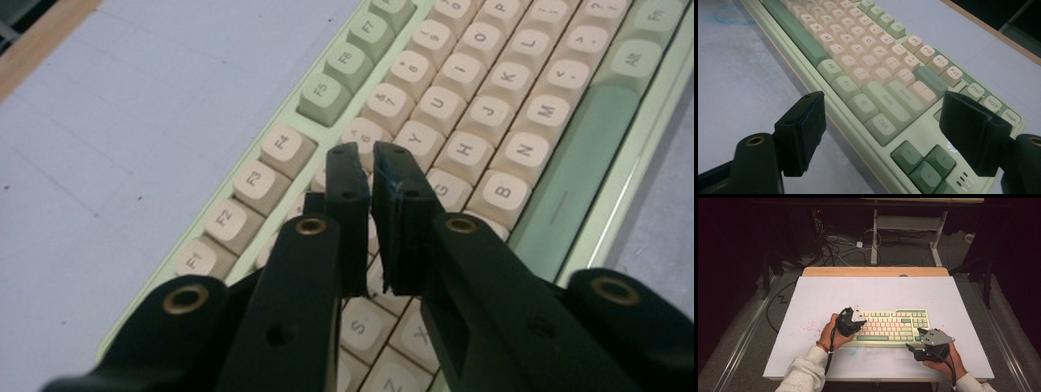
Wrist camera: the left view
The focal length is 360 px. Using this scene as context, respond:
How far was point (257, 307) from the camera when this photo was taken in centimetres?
5.7

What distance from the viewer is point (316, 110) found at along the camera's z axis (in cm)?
15.1

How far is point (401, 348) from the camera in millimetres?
115

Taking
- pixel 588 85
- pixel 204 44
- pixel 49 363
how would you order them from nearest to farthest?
pixel 588 85 < pixel 49 363 < pixel 204 44

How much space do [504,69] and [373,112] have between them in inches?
2.22

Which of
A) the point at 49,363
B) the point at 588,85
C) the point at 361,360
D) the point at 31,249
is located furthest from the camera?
the point at 31,249

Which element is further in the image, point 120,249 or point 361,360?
point 120,249

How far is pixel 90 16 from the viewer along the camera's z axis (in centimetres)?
28.2

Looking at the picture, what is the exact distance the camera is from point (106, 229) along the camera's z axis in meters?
0.197

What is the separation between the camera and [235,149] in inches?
7.83

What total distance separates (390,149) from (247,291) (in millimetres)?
59

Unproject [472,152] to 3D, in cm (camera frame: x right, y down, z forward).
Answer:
(4.7, -1.7, 13.4)

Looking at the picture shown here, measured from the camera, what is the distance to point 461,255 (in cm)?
6.8

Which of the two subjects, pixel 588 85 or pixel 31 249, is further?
pixel 31 249

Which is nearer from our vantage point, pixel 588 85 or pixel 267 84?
pixel 588 85

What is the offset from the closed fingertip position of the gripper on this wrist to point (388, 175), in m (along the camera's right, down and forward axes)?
(0.006, -0.001, -0.016)

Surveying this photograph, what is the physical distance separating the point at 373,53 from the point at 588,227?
0.110 metres

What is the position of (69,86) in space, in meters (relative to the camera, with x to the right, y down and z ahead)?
(-0.201, -0.079, 0.254)

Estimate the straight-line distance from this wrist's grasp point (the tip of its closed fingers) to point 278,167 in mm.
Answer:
50

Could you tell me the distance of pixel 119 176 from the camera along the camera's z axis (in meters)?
0.210

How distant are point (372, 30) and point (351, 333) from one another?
5.01 inches

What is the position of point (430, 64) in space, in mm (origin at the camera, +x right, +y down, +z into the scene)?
(35, -56, 150)

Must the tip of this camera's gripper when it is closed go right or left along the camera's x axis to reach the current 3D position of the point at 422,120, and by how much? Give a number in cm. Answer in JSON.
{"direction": "right", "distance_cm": 2.6}

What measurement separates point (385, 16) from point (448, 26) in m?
0.029

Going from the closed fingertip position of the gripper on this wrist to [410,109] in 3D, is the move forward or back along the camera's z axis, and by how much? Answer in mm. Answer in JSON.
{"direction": "forward", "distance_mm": 39}

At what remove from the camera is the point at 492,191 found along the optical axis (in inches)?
4.98

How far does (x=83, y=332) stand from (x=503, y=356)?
0.667ft
